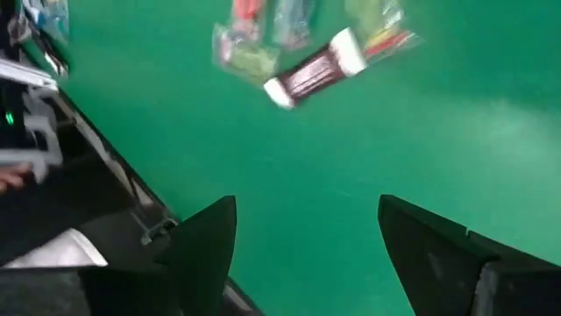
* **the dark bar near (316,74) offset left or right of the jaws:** 0.6in to the right
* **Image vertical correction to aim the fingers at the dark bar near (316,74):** up
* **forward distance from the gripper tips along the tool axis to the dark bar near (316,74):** 5.9in
